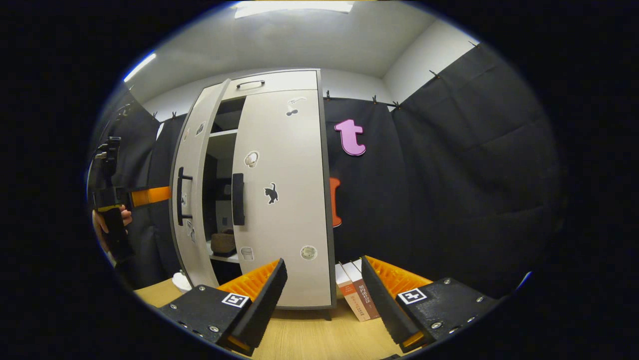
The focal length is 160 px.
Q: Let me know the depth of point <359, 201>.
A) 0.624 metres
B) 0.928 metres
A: B
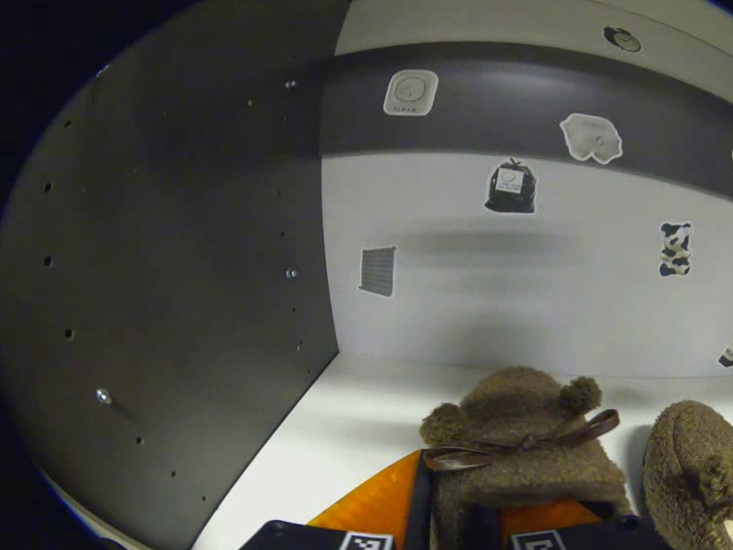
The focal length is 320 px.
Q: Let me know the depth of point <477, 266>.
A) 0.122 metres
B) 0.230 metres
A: B
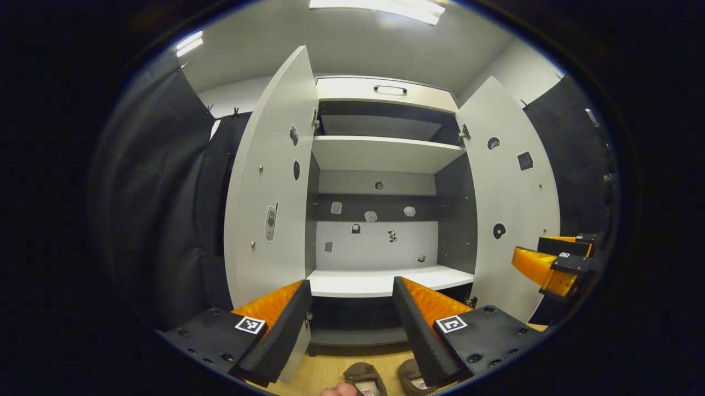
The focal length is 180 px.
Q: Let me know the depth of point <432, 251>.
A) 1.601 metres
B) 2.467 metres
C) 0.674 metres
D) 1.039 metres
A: C
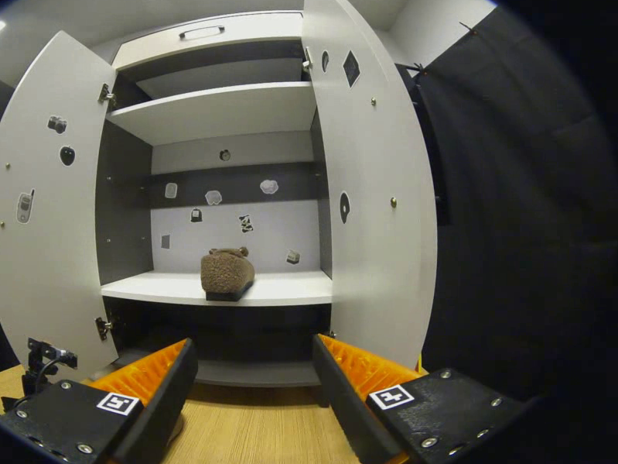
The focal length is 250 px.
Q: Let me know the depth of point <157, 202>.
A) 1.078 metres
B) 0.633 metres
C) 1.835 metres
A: B
